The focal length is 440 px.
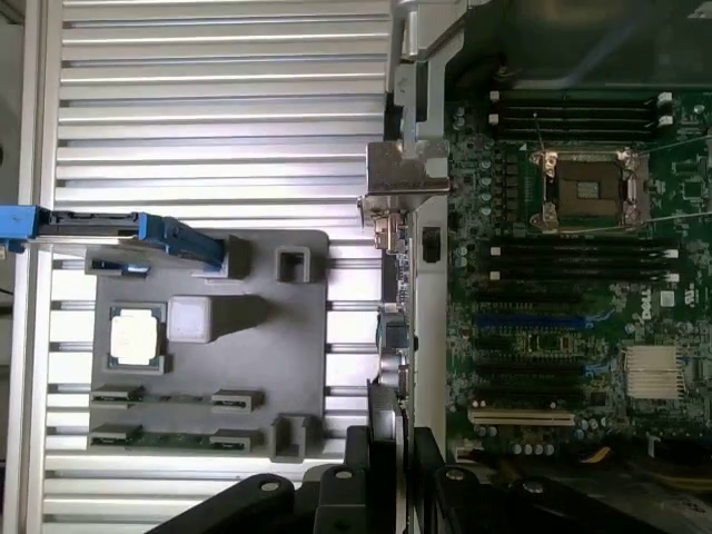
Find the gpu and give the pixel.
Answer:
(392, 335)

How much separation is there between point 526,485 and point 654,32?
0.352 m

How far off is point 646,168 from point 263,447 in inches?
16.63

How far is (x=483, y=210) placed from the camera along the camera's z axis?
1.249ft

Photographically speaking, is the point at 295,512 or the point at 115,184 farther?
the point at 115,184

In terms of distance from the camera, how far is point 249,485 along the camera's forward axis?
0.295ft

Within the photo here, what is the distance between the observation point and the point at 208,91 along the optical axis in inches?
16.85

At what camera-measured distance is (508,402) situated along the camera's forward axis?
37.5 centimetres

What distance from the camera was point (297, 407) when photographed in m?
0.401

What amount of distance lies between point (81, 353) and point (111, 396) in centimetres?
6.7

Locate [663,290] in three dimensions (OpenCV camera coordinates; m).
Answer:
(0.269, 0.016, 0.377)

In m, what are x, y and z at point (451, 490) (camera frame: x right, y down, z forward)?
(0.020, 0.045, 0.091)

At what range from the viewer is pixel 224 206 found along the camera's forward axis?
0.422 meters

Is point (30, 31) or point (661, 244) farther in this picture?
point (30, 31)

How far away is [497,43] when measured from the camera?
328 millimetres

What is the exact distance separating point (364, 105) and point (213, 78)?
0.499ft

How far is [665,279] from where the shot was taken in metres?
0.369

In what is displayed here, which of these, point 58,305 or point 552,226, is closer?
point 552,226
